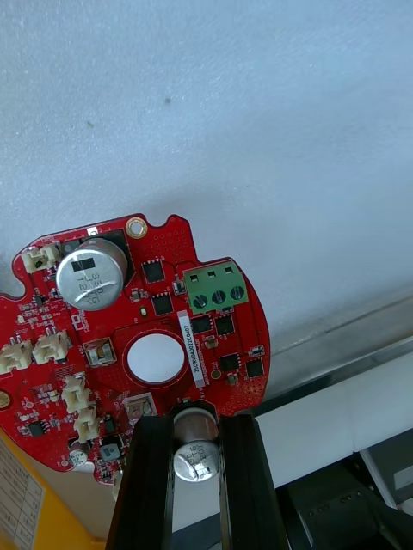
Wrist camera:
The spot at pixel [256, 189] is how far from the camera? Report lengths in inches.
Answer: 6.7 inches
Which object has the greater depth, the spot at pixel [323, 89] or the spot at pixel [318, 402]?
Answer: The spot at pixel [318, 402]
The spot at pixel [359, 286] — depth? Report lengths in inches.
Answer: 8.1 inches
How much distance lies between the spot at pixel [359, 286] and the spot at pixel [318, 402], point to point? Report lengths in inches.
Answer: 3.9 inches
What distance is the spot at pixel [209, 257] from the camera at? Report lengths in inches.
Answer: 7.0 inches
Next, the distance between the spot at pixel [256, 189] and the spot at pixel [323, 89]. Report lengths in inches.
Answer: 2.1 inches
